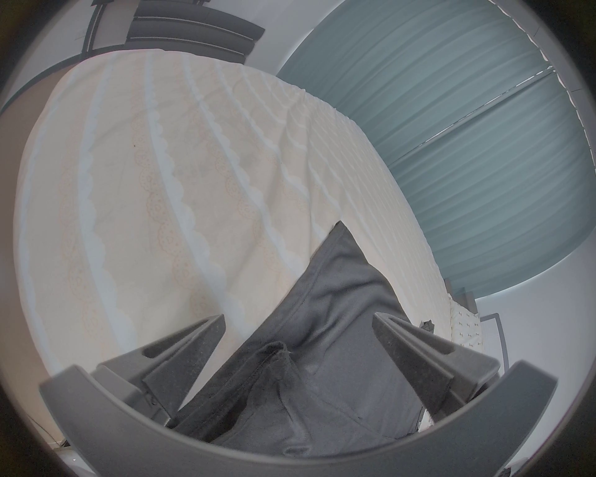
the surface at <431, 238> distance from viewpoint:
128.6 cm.
est. distance the surface at <328, 336> to the surface at <431, 238>:
170.1 cm.
sensor-to-surface at <210, 166> distance:
14.9 cm.
dist the surface at <169, 126> to the surface at <153, 207>:
11.0 cm.
camera range to the surface at <153, 207>:
10.1 cm.
viewer distance to the surface at <328, 336>:
15.4 cm.
